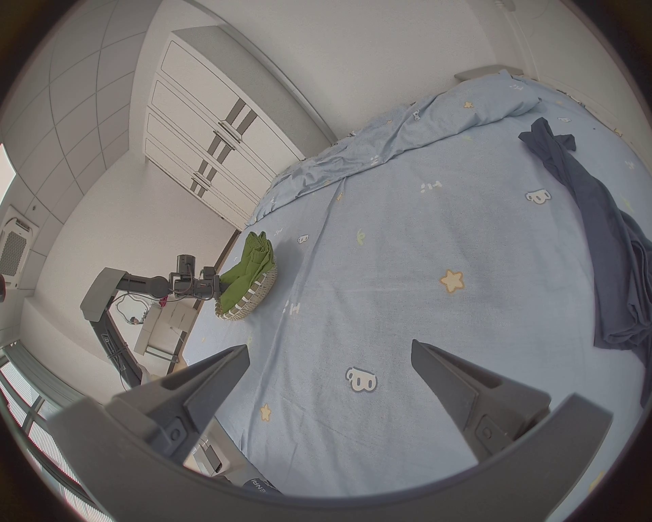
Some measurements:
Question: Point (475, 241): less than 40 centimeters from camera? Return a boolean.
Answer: True

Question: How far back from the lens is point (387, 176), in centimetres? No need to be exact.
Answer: About 47 centimeters.

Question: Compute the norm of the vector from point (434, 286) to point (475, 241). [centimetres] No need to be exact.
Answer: About 11 centimeters.

